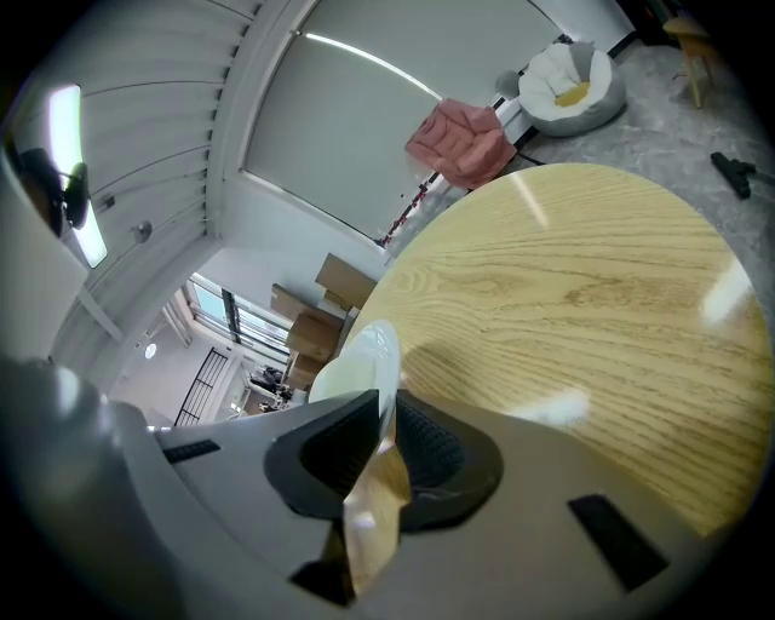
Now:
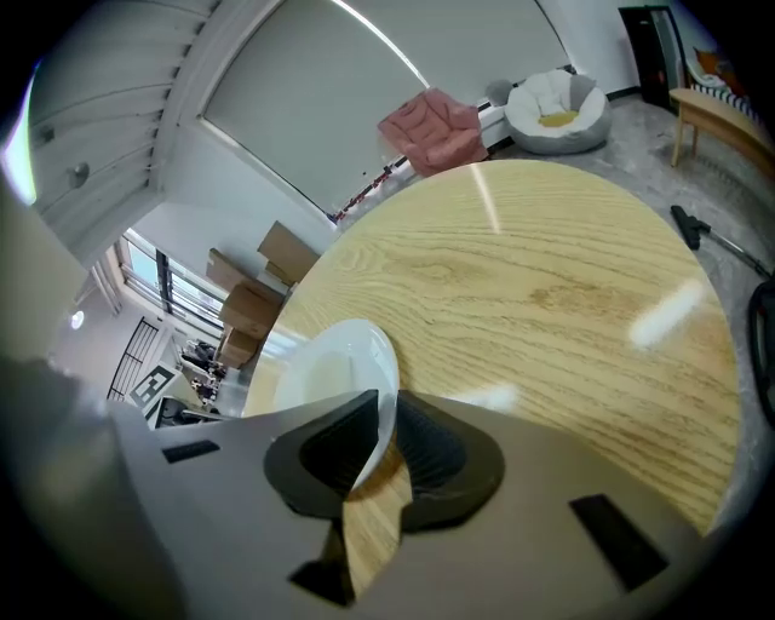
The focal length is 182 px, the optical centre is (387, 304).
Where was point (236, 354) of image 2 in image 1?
[302, 376]
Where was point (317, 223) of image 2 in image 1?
[367, 250]
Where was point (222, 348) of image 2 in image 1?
[289, 372]
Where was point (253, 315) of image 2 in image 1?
[317, 340]
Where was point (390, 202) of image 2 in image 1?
[433, 226]
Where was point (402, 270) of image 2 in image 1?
[455, 288]
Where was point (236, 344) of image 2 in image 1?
[302, 368]
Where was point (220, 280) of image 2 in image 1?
[284, 311]
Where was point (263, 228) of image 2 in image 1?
[318, 261]
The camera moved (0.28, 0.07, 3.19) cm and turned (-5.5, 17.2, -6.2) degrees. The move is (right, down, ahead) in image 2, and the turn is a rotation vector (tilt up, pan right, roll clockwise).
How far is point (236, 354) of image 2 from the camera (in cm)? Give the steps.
Match in image 1: (302, 376)
Lens distortion: too large to triangulate
Depth: about 233.2 cm
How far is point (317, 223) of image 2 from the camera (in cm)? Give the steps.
Match in image 1: (367, 250)
Lens distortion: small
Without the rotation = (367, 250) rotated by (5.5, -17.2, 6.2) degrees = (314, 220)
Disparity in x = 314 - 317 = -3 px, too small to triangulate
Depth: about 196.5 cm
